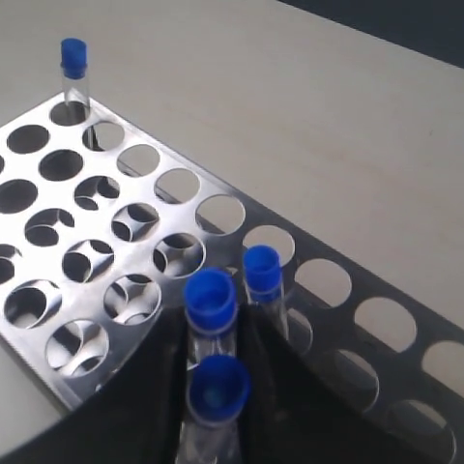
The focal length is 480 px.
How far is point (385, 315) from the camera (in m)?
0.269
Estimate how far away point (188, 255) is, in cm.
20.5
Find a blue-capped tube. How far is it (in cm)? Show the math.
Pixel: (260, 260)
Edges: (248, 294), (283, 290)
Span in pixels = √((283 − 248)² + (294 − 290)²) = 35 px
True span ≈ 1.1 cm
Distance = focal length × true span ÷ span in pixels = 480 × 1.1 ÷ 35 = 15.1 cm
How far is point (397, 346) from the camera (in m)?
0.257
